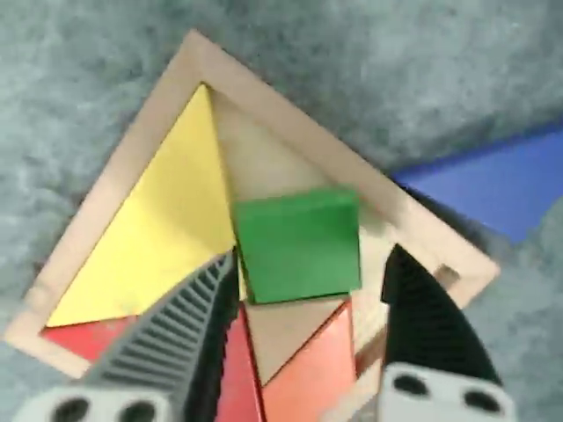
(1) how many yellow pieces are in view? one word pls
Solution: One
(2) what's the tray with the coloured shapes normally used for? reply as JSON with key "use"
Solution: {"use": "holding flat shape pieces that fit together as a puzzle"}
(3) Point (310,200) is how far from the tray @ (281,119)?
Solution: 2.4 centimeters
(4) how far is the blue triangle @ (501,180) from the green square @ (299,247) in real life
Solution: 5.7 centimeters
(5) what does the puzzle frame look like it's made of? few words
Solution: Light, unfinished-looking wood
